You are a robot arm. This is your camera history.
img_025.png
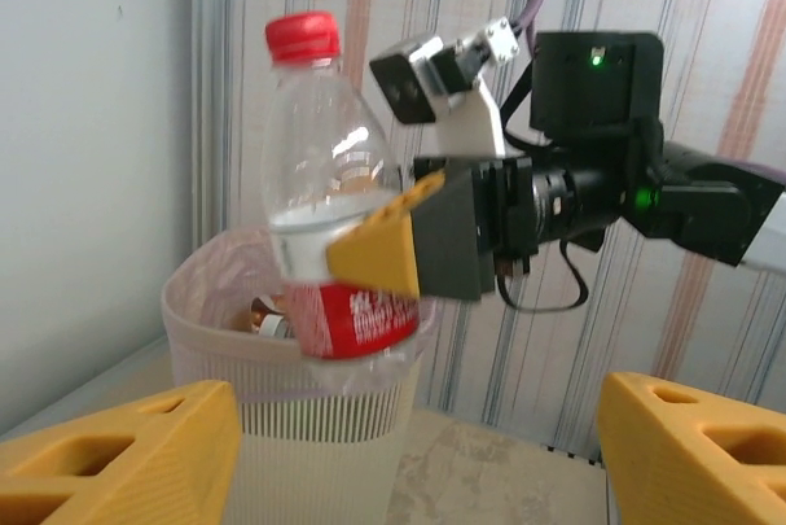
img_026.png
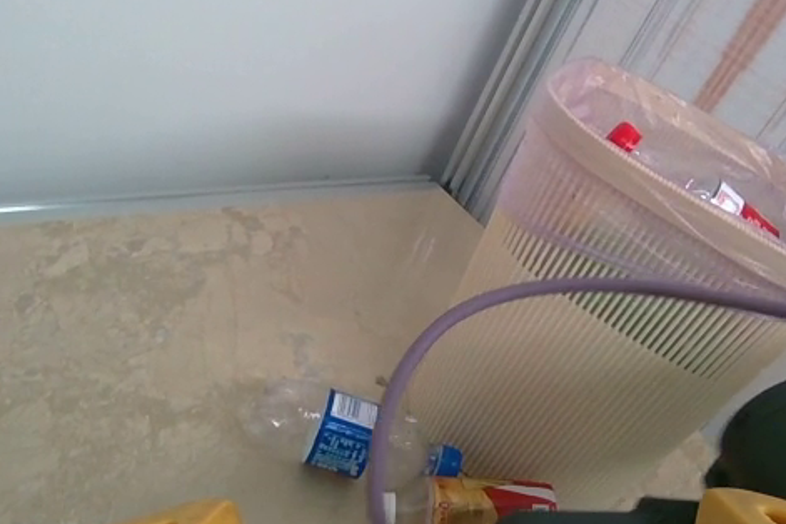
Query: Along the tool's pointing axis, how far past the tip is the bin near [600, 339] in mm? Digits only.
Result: 301
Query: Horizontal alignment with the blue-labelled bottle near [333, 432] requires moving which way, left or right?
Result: left
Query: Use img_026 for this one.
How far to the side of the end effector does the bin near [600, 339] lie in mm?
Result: 90 to the right
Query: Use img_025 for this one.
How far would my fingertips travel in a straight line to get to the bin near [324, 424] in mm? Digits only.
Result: 368
